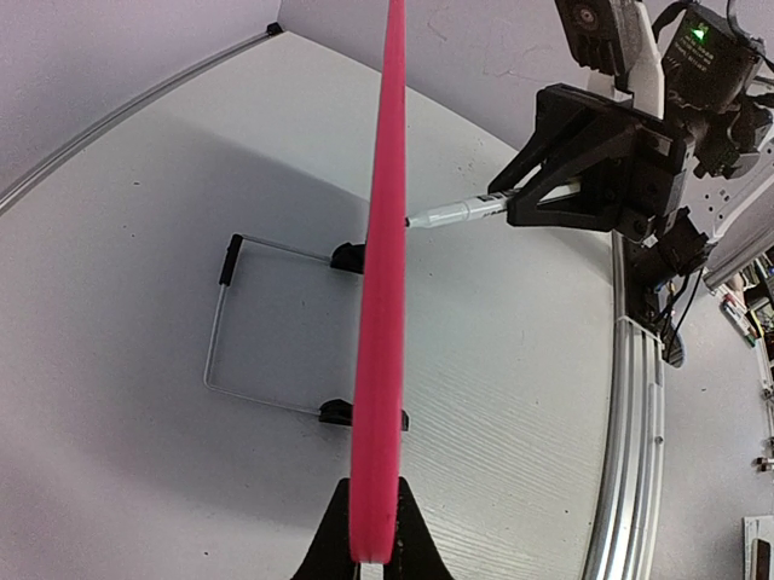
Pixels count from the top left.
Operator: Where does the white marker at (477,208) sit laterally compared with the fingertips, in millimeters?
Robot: Right by 45 millimeters
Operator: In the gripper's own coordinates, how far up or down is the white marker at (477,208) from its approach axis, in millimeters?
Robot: Up by 40 millimeters
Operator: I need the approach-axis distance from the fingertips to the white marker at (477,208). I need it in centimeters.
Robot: ~11.6 centimeters
